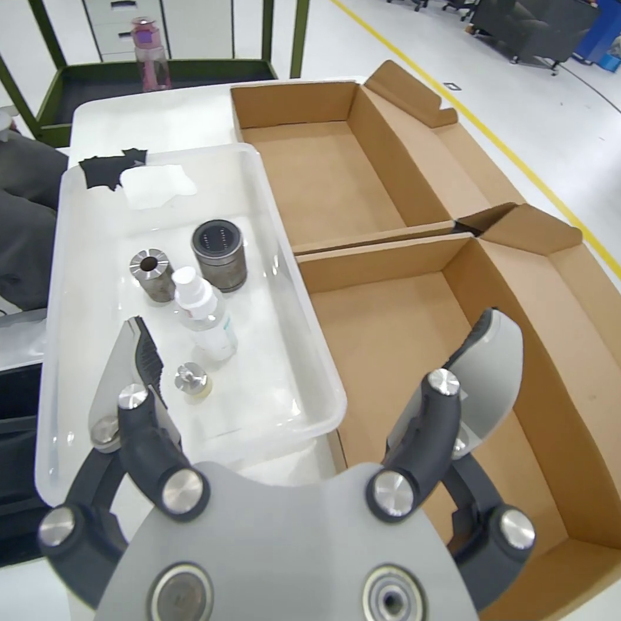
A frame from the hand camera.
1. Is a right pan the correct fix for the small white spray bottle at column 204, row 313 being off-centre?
no
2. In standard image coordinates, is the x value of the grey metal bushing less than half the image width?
yes
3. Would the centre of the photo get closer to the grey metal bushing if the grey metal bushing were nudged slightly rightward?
yes
